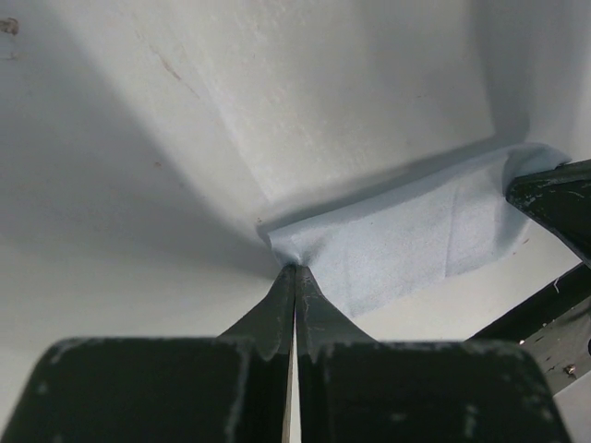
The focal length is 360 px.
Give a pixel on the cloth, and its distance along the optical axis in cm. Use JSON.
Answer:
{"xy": [406, 235], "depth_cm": 16.6}

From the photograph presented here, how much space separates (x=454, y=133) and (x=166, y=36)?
0.369 ft

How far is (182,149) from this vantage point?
0.372 feet

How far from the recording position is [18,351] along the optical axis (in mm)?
127

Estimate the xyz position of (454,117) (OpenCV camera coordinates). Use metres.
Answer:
(0.063, -0.043, 0.144)

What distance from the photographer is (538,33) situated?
13.8cm

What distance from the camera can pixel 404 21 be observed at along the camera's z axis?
0.387 feet

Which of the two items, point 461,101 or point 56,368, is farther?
point 461,101

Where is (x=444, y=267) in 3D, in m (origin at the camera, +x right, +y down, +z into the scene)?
(0.076, 0.022, 0.187)

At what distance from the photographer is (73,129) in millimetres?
100

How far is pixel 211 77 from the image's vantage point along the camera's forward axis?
0.349 ft

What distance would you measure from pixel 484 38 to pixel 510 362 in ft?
0.449

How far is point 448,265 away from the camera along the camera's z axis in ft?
0.614

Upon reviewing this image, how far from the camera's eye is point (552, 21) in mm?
138

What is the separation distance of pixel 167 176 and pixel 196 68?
34 millimetres

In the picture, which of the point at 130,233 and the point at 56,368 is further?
the point at 130,233

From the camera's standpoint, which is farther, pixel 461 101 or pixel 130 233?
pixel 461 101

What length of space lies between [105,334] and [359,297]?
11.1 cm
